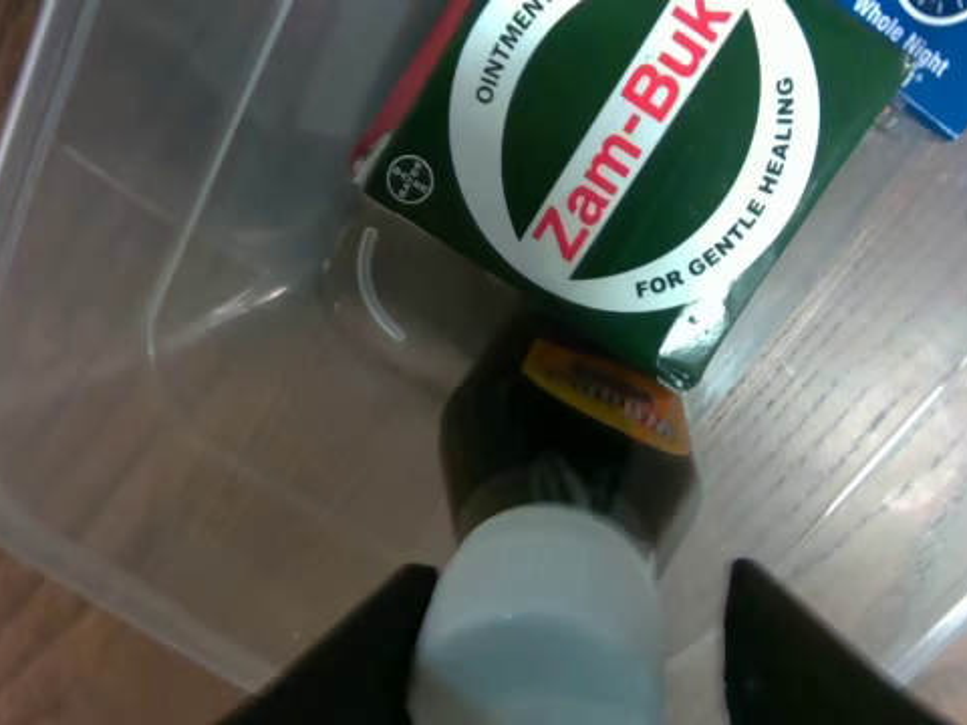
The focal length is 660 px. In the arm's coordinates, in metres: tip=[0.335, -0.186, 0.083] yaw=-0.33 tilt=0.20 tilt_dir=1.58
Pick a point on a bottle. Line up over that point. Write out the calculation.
Bottle: at (571, 476)
Where the gripper would land: (558, 595)
Offset right in the picture ≈ 0.001 m
Offset up in the picture ≈ 0.015 m
Picture right, in the arm's axes = (cos(yaw), sin(yaw)) = (cos(-0.33), sin(-0.33)) = (0.946, -0.324)
Picture up, in the arm's axes = (-sin(yaw), cos(yaw)) = (0.324, 0.946)
Move = offset right · picture right + offset up · picture up = 0.001 · (0.946, -0.324) + 0.015 · (0.324, 0.946) = (0.006, 0.014) m
New position = tip + move = (0.335, -0.186) + (0.006, 0.014) = (0.341, -0.172) m
Length of the move = √(0.006² + 0.014²) = 0.015 m
Lined up to begin with (within 0.02 m)? 0.015 < 0.02, so yes
